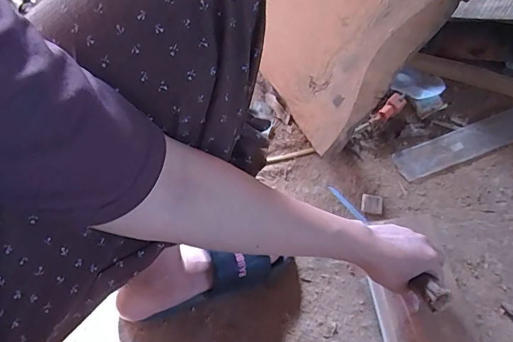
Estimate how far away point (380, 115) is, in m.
0.723
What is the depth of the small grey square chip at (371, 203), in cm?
67.7
